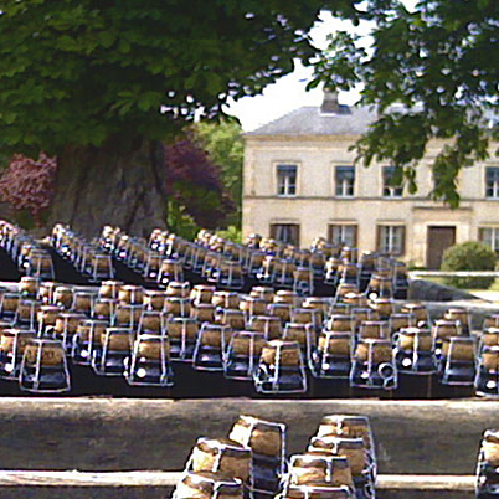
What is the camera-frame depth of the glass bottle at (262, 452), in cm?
206.1
